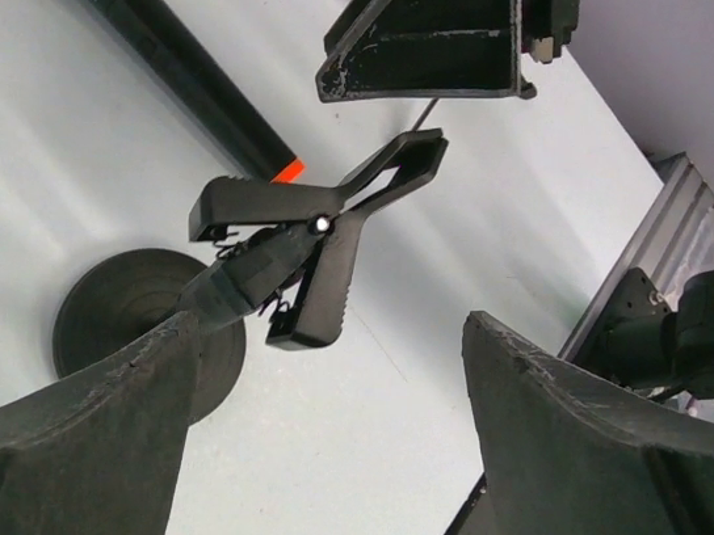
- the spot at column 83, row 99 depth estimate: 35.0 cm.
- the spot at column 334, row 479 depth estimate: 37.4 cm.
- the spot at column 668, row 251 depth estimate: 62.8 cm.
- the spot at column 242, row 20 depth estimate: 42.5 cm.
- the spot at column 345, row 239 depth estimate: 15.4 cm.
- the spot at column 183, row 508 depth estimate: 32.3 cm.
